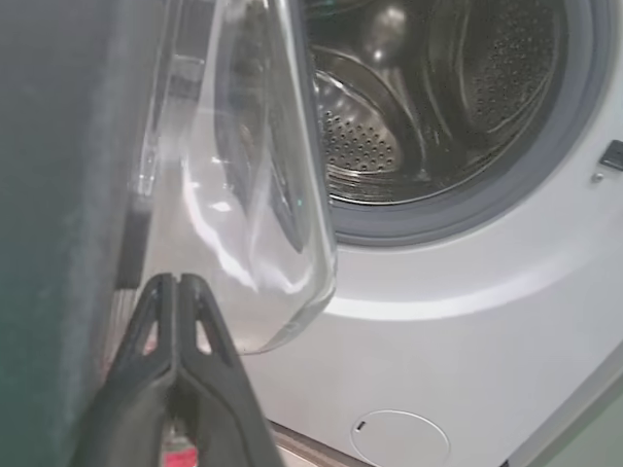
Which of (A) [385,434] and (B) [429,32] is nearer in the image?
(B) [429,32]

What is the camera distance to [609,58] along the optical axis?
440 mm

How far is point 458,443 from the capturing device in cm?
64.8

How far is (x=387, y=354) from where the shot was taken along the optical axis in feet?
1.962

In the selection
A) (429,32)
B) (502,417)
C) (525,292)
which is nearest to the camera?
(429,32)

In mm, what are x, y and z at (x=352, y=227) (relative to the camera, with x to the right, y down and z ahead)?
(40, -6, 551)

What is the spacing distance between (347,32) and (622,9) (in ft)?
0.656

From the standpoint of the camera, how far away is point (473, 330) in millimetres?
562

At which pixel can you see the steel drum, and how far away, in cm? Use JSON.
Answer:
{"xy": [422, 59], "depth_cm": 46.9}

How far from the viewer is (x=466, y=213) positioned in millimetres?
520

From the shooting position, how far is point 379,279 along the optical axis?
57.3cm

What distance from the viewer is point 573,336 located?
0.546 m

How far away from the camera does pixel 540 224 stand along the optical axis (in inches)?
20.26

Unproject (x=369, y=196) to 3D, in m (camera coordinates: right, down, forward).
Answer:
(0.055, -0.037, 0.533)

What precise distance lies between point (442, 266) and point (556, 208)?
0.113 metres

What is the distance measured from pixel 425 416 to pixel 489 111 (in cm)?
35.5

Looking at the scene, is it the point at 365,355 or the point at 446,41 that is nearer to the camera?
the point at 446,41

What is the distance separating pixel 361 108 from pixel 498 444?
1.373 ft
